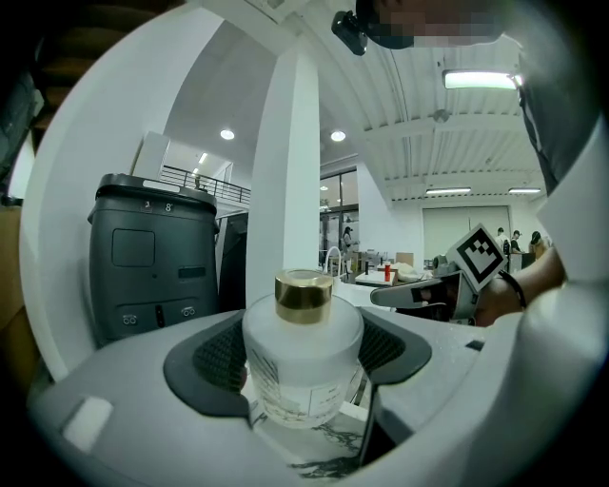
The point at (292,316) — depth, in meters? 0.081 meters
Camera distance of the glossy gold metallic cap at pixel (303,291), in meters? 0.078 meters
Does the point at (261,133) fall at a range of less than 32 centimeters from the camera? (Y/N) N
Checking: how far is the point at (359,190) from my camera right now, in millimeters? 5463 millimeters
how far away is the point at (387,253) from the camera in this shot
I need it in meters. 5.047 meters
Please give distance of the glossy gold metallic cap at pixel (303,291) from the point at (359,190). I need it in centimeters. 620.9 centimeters
